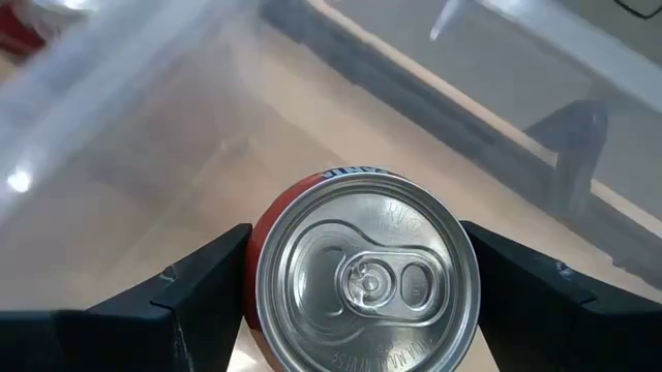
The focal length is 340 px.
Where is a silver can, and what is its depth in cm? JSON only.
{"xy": [368, 282], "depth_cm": 8.5}
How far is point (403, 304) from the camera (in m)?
0.085
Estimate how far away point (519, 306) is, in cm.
8.0
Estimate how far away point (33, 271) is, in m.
0.201
